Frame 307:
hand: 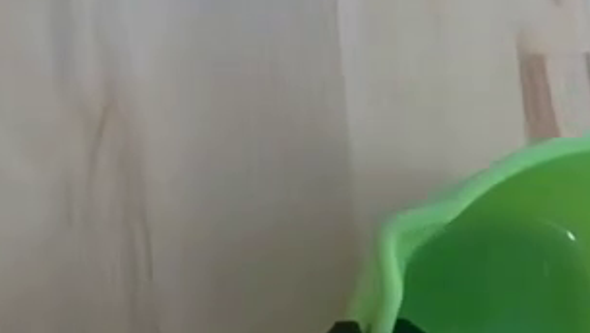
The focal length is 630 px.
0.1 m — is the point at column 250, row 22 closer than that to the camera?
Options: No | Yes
No
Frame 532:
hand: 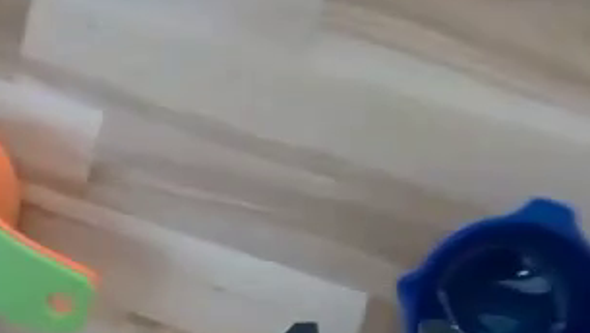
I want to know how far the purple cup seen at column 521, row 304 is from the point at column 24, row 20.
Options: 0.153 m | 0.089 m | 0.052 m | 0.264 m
0.264 m
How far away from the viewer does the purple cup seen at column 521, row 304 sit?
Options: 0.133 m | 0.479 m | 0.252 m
0.252 m
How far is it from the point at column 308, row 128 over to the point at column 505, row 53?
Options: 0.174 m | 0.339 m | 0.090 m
0.090 m
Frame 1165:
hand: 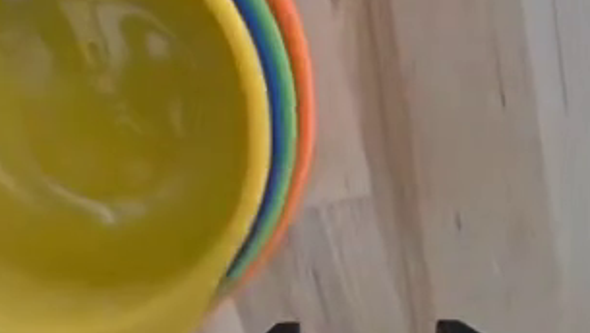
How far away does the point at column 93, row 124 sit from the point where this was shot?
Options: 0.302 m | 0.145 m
0.145 m
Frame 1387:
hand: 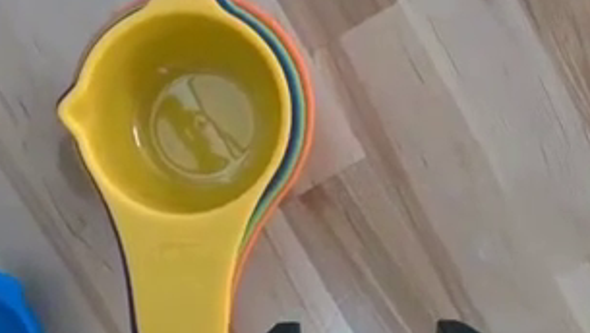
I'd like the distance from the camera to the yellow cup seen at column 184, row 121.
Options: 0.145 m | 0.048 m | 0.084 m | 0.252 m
0.252 m
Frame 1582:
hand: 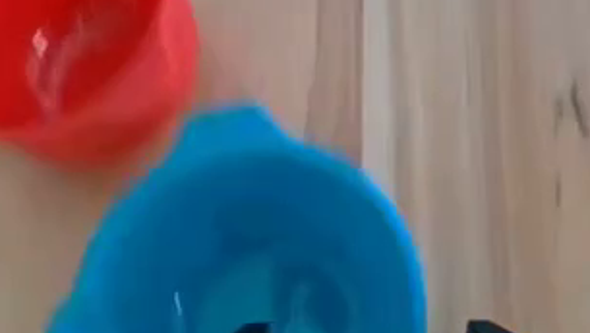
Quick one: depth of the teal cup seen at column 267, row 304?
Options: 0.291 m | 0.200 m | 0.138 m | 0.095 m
0.138 m
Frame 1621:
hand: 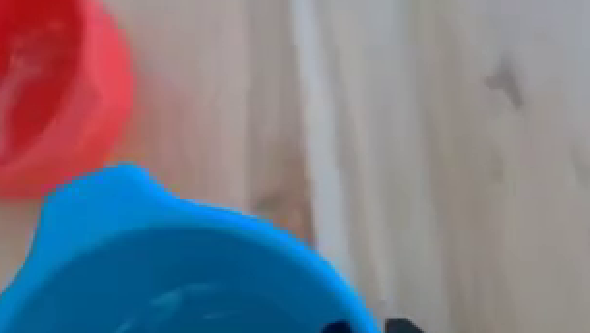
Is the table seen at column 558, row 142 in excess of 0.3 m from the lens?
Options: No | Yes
No
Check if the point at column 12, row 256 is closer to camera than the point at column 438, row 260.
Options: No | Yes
No
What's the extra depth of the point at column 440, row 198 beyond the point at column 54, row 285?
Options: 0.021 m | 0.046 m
0.046 m
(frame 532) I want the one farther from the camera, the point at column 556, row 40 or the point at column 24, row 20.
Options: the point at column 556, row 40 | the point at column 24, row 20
the point at column 24, row 20
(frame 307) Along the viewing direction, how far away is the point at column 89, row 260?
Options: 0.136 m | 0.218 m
0.136 m
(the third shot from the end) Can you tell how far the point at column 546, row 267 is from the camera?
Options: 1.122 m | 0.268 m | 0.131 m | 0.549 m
0.268 m
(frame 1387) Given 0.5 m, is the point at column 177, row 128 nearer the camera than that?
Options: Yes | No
Yes
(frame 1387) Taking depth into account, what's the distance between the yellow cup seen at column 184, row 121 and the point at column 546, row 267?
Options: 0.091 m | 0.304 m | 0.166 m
0.166 m
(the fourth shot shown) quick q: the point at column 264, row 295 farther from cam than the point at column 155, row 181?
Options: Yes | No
Yes
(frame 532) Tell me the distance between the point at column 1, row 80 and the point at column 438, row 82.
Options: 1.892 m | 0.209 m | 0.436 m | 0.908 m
0.209 m
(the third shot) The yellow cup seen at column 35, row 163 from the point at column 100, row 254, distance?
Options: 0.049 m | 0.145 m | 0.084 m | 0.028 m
0.028 m
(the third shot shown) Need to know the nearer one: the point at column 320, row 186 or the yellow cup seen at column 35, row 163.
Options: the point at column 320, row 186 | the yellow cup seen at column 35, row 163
the yellow cup seen at column 35, row 163
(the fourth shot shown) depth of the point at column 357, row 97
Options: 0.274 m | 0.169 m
0.274 m
